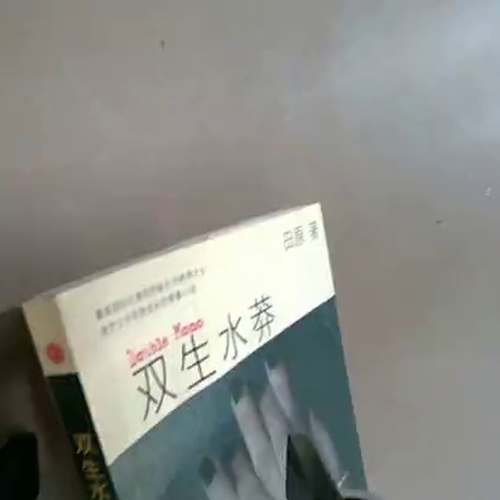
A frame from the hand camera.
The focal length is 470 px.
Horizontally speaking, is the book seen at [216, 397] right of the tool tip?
Yes.
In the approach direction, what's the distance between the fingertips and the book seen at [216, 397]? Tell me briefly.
Approximately 1.7 centimetres.
